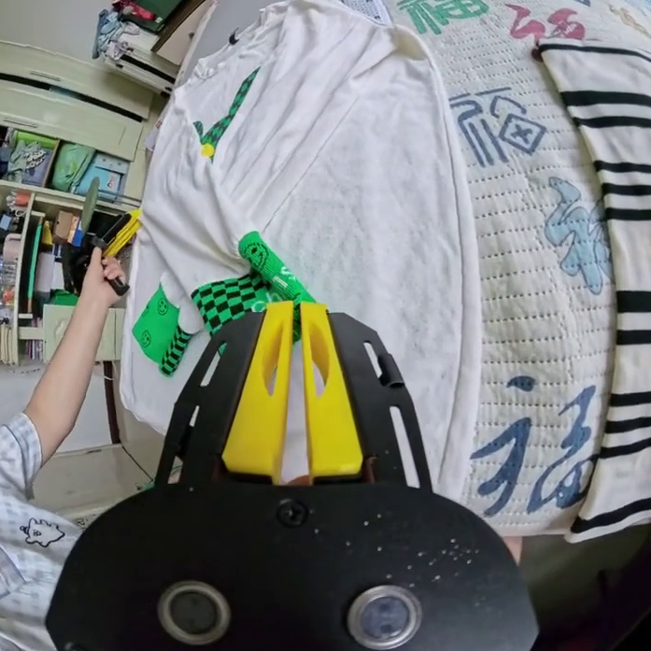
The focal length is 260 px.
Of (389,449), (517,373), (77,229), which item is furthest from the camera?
(77,229)

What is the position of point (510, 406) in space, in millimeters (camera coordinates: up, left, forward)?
(-52, -118, 142)

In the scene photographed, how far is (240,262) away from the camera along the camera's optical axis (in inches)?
8.51

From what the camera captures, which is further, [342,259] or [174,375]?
[174,375]

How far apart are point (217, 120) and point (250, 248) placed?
26.9 centimetres

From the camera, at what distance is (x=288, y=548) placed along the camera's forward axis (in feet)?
0.132

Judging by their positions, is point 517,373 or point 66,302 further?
point 66,302

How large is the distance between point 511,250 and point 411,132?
0.115m

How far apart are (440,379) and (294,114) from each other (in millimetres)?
255

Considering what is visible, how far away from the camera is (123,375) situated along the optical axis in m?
0.428

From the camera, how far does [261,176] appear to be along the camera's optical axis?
214 mm

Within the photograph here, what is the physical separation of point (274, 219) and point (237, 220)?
0.032 m

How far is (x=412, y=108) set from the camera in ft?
0.534

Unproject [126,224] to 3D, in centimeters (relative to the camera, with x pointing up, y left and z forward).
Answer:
(18.7, 36.9, 38.0)

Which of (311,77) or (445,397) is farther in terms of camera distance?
(311,77)

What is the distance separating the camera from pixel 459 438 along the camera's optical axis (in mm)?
157

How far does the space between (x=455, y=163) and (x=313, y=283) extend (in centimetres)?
13.8

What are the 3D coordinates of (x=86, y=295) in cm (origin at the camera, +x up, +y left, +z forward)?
(4.4, 39.0, 31.7)

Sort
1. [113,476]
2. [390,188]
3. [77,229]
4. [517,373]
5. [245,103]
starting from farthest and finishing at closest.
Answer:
[113,476] → [77,229] → [245,103] → [390,188] → [517,373]

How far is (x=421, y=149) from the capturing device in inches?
6.41

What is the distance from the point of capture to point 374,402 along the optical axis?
0.251ft

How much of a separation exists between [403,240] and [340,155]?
9.2cm

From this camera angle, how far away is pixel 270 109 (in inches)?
8.54
